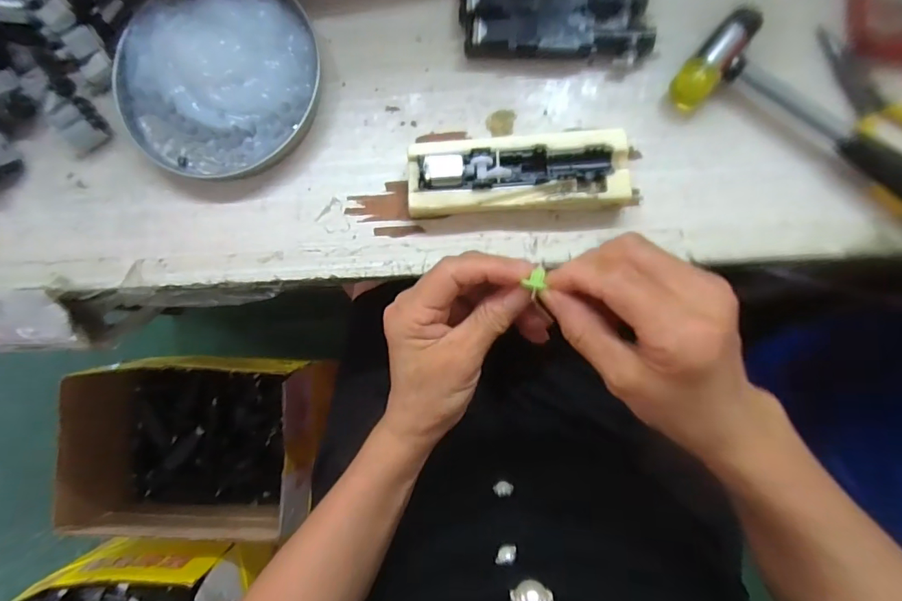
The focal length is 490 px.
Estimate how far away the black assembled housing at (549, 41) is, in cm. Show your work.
Edges: (465, 33), (655, 40)
Real span ≈ 12.4 cm
Span in pixels = √((655 − 465)² + (40 − 33)²) = 190 px
Distance = focal length × real span / span in pixels = 490 × 12.4 / 190 = 32.0 cm
